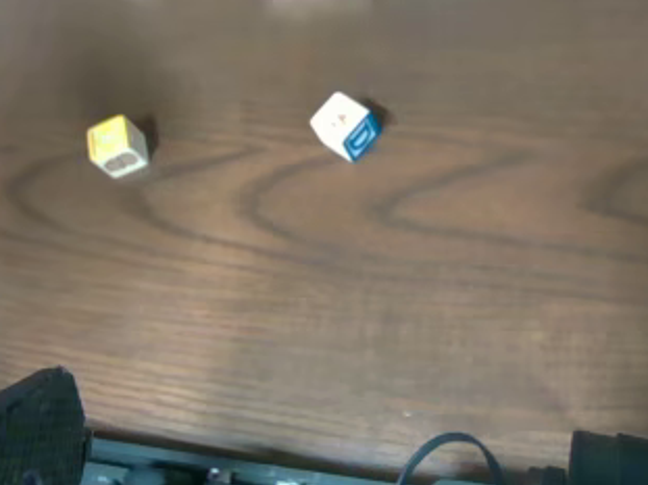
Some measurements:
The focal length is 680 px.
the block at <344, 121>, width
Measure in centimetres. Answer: ~4 centimetres.
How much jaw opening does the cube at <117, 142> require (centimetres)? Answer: ~4 centimetres.
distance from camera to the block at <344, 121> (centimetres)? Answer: ~45 centimetres.
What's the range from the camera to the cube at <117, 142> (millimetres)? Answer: ~490 millimetres.
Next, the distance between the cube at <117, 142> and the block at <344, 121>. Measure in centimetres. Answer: ~17 centimetres.
